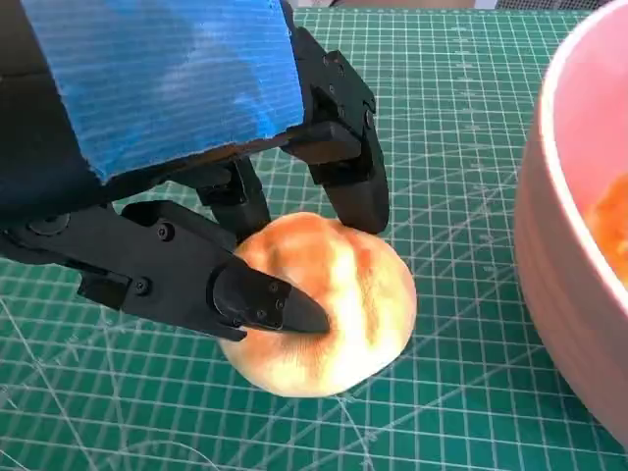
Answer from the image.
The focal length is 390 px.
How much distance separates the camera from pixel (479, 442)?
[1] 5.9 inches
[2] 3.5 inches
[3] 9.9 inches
[1] 5.9 inches

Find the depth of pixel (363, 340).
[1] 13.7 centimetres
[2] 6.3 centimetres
[1] 13.7 centimetres

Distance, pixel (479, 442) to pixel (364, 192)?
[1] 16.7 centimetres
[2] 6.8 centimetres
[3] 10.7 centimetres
[3] 10.7 centimetres

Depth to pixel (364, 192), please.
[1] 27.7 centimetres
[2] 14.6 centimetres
[2] 14.6 centimetres

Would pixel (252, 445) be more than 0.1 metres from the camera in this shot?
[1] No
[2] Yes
[2] Yes

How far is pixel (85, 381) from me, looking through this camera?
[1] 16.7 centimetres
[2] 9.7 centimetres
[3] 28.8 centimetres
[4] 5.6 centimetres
[1] 16.7 centimetres

